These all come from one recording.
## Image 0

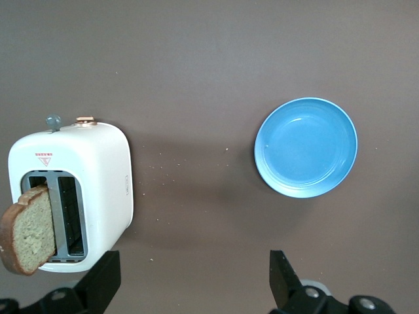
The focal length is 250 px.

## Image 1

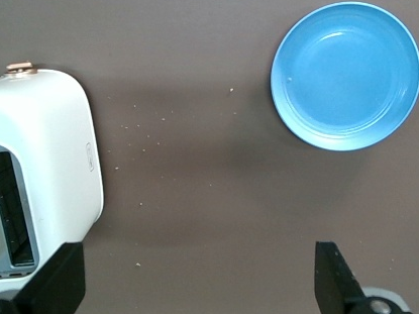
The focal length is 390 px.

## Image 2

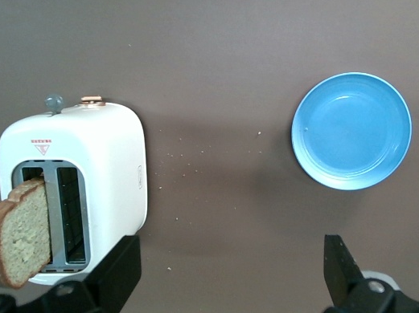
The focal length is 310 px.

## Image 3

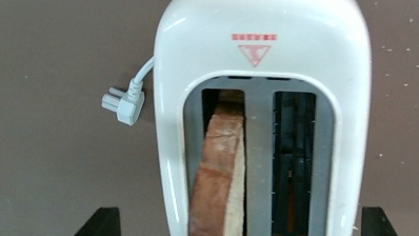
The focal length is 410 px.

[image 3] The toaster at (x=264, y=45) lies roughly 90 mm from the fingertips.
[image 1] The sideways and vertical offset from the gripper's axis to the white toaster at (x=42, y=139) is 176 mm left and 4 mm up.
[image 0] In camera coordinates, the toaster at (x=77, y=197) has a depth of 371 mm.
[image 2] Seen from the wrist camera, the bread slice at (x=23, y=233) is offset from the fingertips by 248 mm left.
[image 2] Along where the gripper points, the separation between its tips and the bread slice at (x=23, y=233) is 177 mm.
